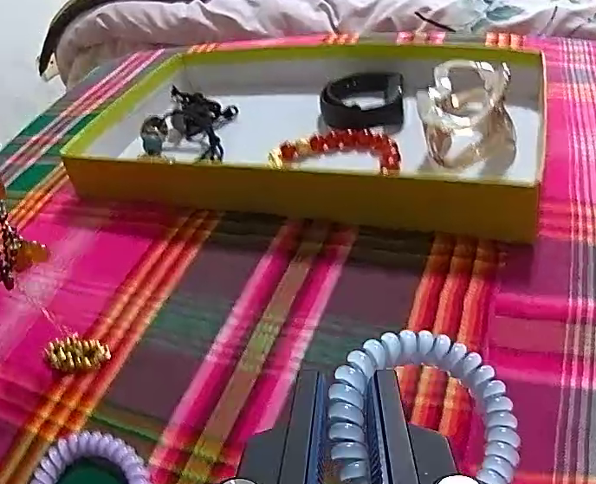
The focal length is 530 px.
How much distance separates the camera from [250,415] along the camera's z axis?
7.45 inches

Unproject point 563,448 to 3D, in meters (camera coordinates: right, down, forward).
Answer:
(0.087, 0.069, 0.151)

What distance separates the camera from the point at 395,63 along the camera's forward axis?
13.52 inches

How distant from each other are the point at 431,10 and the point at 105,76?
0.42 meters

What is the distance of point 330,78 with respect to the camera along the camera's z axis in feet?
1.21

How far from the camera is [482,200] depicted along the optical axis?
216 mm

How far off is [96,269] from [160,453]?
0.12 metres

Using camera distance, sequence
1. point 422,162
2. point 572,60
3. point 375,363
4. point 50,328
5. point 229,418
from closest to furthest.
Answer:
point 375,363 → point 229,418 → point 50,328 → point 422,162 → point 572,60

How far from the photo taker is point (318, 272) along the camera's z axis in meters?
0.24

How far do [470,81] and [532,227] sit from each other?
0.354ft

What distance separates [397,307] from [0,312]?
8.34 inches

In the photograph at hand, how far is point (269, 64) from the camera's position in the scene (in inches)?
15.13

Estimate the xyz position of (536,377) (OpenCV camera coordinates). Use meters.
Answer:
(0.085, 0.049, 0.174)

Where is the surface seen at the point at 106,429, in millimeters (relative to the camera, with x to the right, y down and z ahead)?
(-78, 74, 194)

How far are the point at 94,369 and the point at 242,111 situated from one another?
0.22 metres

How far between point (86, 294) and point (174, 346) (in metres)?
0.07

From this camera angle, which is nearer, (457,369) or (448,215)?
(457,369)

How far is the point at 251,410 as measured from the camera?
0.19 meters

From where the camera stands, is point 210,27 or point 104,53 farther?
point 104,53

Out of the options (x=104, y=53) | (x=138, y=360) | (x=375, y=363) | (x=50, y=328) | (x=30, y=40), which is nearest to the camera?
(x=375, y=363)

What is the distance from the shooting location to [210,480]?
17.1cm

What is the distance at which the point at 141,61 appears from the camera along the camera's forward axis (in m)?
0.52

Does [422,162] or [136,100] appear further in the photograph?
[136,100]
